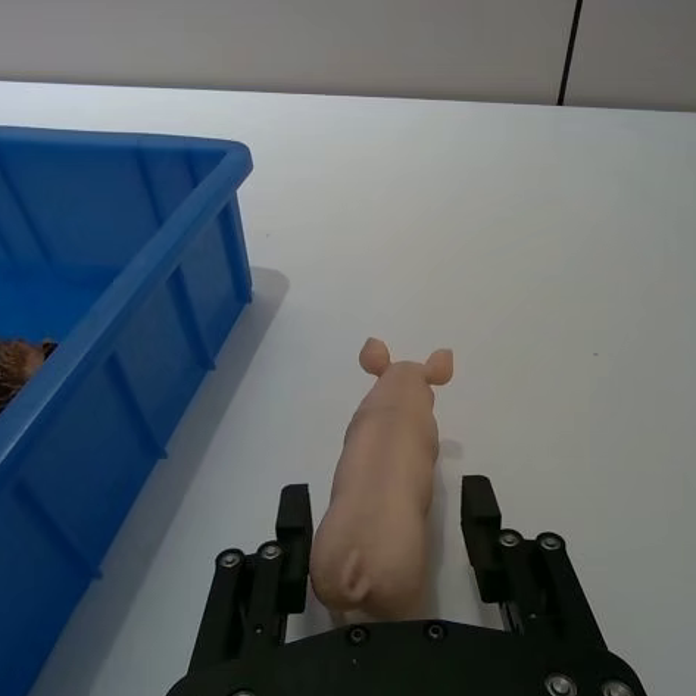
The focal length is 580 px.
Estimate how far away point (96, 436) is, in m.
0.17
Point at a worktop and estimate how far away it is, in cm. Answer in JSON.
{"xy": [637, 265], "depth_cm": 30.4}
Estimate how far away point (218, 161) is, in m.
0.25
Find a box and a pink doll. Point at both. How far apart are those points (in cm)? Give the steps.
Box: pixel (124, 399), depth ≈ 18.5 cm
Pink doll: pixel (380, 487), depth ≈ 15.8 cm
Gap in the image plane ≈ 8.5 cm
Depth gap = 18.5 − 15.8 = 2.7 cm
Distance = √(gap in the image plane² + depth gap²) = √(8.5² + 2.7²) = 8.9 cm
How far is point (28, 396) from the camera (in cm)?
14.5
